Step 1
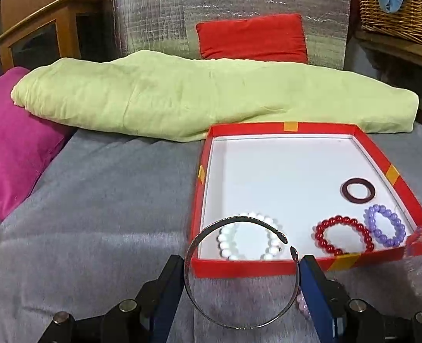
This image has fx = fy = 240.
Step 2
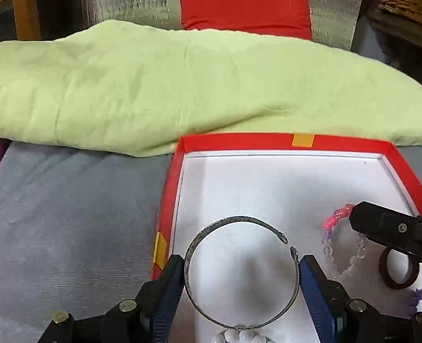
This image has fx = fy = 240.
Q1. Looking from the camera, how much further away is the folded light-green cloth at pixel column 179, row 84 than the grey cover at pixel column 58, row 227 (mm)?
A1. around 58 mm

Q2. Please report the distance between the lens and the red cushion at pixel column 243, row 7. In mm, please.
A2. around 589 mm

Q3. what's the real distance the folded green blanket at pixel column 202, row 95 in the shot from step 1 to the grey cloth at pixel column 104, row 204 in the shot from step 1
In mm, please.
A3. around 241 mm

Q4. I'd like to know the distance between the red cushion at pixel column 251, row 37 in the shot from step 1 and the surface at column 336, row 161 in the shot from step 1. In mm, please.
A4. around 666 mm

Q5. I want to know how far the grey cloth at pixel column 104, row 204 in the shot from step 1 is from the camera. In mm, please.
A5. around 298 mm

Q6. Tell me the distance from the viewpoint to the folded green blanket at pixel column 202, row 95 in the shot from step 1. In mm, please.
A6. around 406 mm

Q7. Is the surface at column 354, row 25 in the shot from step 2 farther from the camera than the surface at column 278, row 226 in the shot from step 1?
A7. yes

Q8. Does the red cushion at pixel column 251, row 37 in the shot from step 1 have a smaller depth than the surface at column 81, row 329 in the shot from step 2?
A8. no

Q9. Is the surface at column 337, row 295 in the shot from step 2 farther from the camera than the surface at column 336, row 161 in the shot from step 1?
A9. no

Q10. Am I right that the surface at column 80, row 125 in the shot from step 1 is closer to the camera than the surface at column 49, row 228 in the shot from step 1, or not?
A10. no

